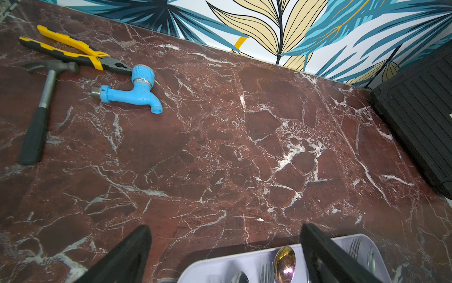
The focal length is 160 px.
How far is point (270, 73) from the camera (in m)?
0.469
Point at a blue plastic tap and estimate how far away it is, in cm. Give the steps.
Position in the image: (131, 92)
Edges: (130, 103), (139, 64)
Span in the image = √((139 - 130)² + (103 - 64)²) = 40 px
Actual span ≈ 6.9 cm
Distance = focal length × actual span / span in the image = 160 × 6.9 / 40 = 27.6 cm
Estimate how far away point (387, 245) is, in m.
0.336
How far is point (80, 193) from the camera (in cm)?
21.5
